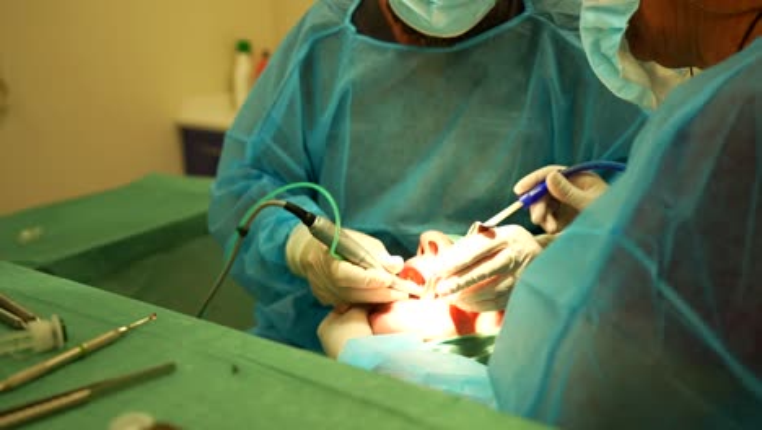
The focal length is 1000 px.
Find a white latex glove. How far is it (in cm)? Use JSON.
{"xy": [345, 272], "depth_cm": 96.1}
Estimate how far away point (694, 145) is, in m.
0.669
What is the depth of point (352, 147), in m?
1.093
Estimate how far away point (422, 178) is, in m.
1.074
